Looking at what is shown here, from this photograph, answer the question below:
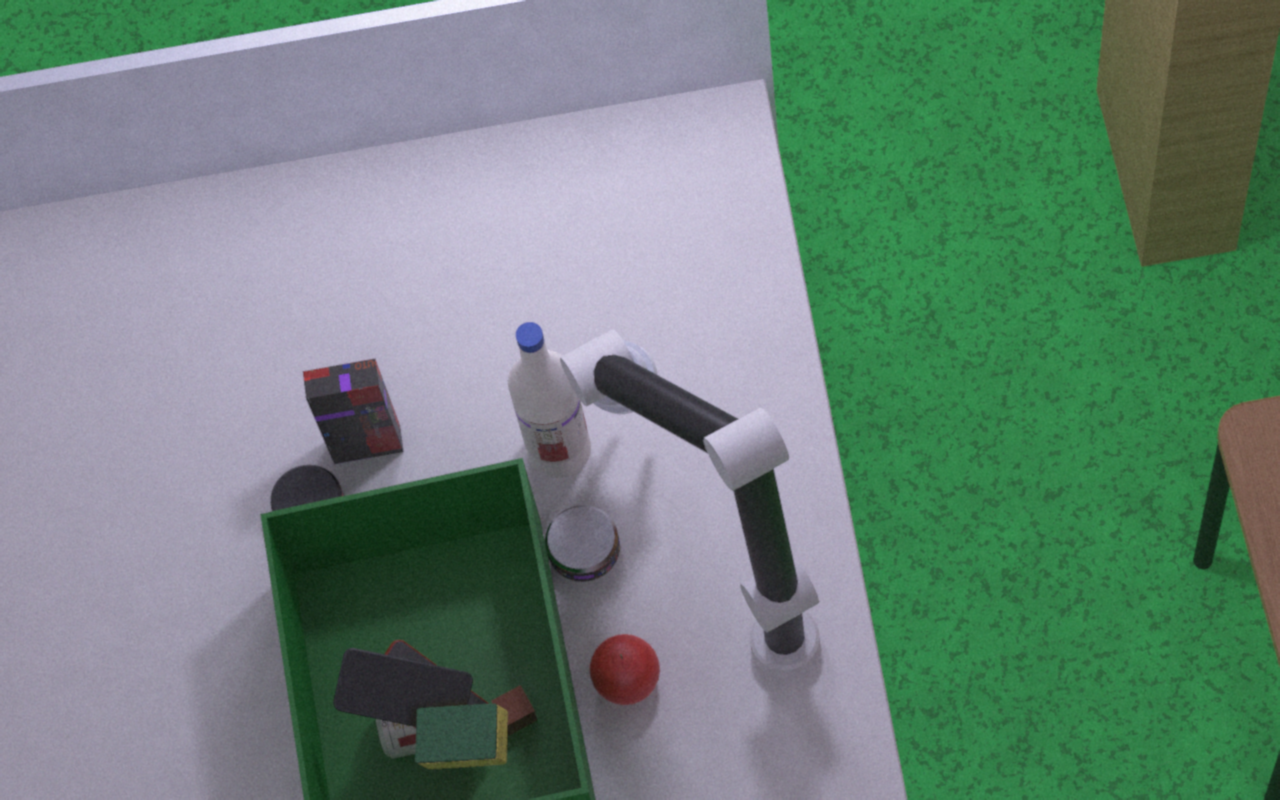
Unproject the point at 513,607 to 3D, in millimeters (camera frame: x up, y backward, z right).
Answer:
(-239, -3458, -146)

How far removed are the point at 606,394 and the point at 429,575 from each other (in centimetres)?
42.5

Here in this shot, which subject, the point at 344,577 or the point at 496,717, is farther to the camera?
the point at 344,577

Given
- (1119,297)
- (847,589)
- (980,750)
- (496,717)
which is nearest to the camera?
(496,717)

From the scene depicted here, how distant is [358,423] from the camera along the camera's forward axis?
11.390 feet

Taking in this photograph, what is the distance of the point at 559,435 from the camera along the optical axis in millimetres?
3425

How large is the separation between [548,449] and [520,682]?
0.883ft

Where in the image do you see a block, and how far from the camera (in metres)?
(516, 709), 3.369 metres

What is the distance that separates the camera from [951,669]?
4.237 m

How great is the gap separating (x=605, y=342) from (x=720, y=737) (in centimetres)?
49.0

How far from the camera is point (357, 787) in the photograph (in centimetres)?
338.0

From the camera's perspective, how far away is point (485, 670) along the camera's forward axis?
3427 millimetres

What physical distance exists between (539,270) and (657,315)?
0.159 metres

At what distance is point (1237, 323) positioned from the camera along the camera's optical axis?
443.1 centimetres

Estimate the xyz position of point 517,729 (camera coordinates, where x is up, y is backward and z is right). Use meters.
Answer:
(-0.372, -3.388, -0.138)

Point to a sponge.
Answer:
[461, 736]

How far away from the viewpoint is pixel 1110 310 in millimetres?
4458

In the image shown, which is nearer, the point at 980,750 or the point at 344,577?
the point at 344,577

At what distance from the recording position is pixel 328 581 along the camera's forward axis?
11.455ft
